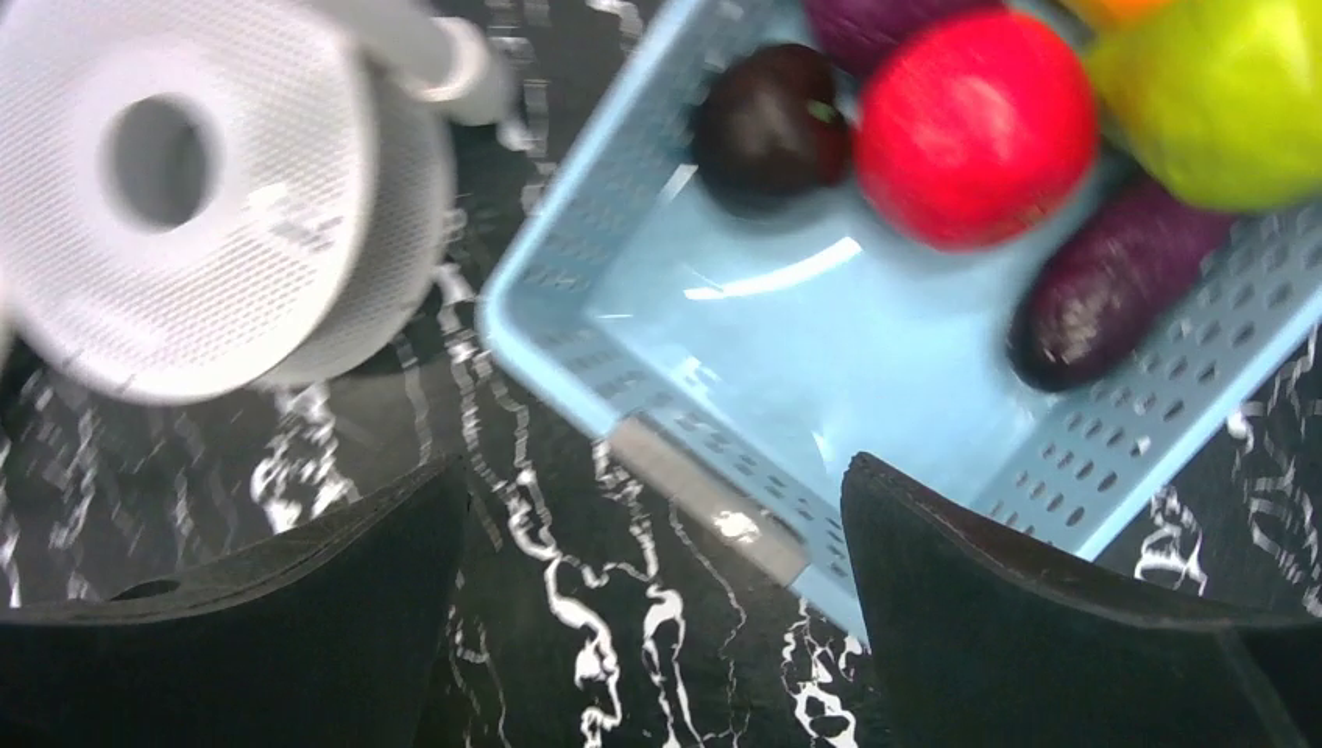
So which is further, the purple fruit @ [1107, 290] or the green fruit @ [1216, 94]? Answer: The purple fruit.
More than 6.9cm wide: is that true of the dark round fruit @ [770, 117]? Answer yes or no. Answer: No
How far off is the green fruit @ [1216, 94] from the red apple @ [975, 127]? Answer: Best guess: 6.1cm.
